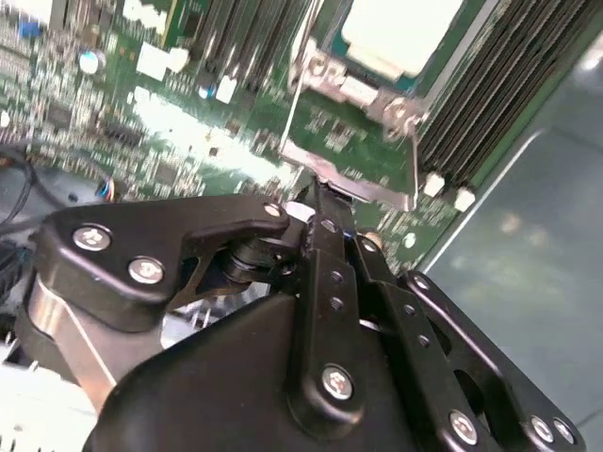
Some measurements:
1. I want to know how far the cpu cover at (396,108) is from the camera. Use centimetres. Roughly is fine.
19
2. camera to the spot at pixel (82,364) distance pls
Use centimetres. Roughly is fine.
6
3. Give the depth of the spot at pixel (103,47) relative to the camera. Use centimetres. Roughly is fine.
17
4. From the camera, how far is the spot at pixel (594,202) (centimetres)? Roughly is fine.
15
5. What's the depth to the spot at pixel (500,87) (centimetres)? Roughly is fine.
19
6. Give me the depth of the spot at pixel (271,156). Use centimetres. Roughly is fine.
20
7. What's the distance between the cpu cover at (396,108) and the spot at pixel (594,202) (centimetres)? Roughly is fine.
9
